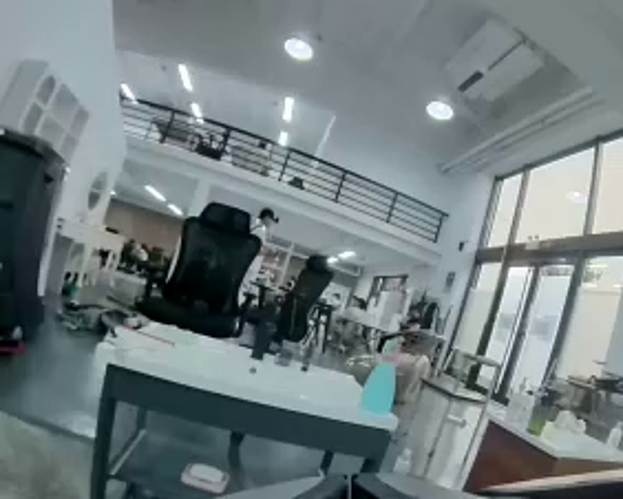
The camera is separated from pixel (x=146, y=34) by 6.09 metres.
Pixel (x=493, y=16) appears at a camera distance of 4.15 metres.
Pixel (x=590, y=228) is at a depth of 3.93 metres.
